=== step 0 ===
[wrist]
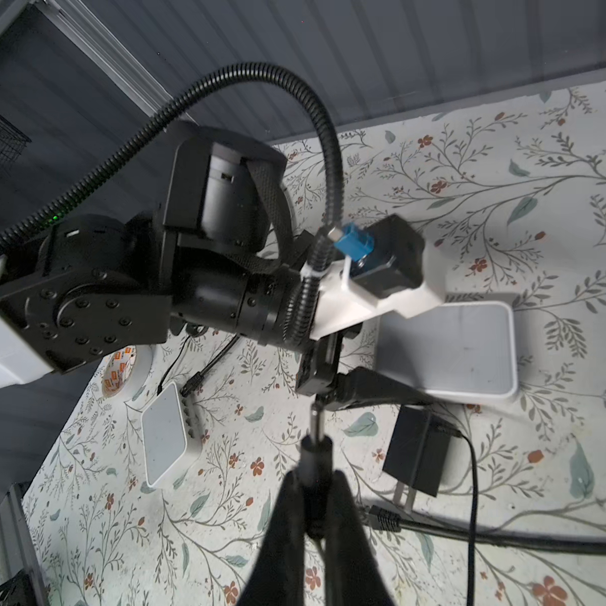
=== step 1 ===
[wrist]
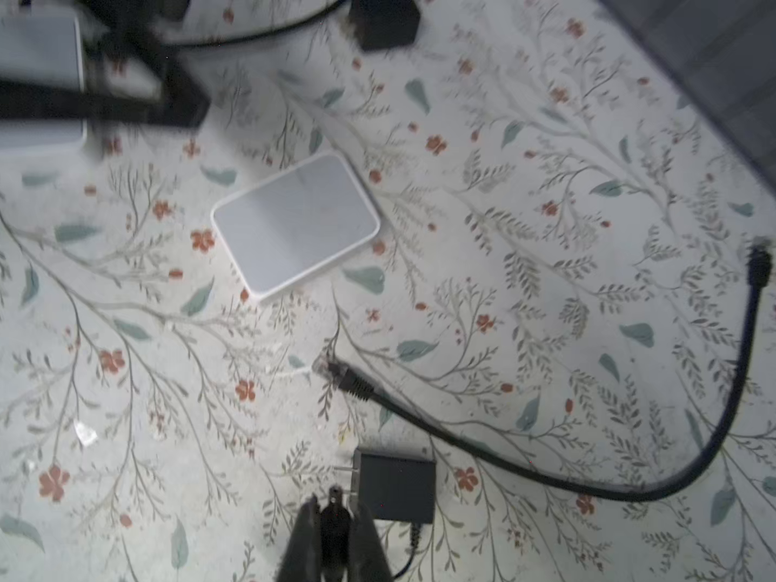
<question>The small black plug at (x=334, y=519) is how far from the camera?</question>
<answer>Relative to the camera, the small black plug at (x=334, y=519) sits at a depth of 8.5 centimeters.</answer>
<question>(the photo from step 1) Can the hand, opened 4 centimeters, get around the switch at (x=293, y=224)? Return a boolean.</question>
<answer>False</answer>
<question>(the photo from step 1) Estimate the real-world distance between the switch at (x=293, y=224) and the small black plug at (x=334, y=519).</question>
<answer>The small black plug at (x=334, y=519) lies at a distance from the switch at (x=293, y=224) of about 19.6 centimeters.</answer>
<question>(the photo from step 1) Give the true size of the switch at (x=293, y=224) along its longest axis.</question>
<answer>Based on the photo, the length of the switch at (x=293, y=224) is estimated at 10.5 centimeters.</answer>
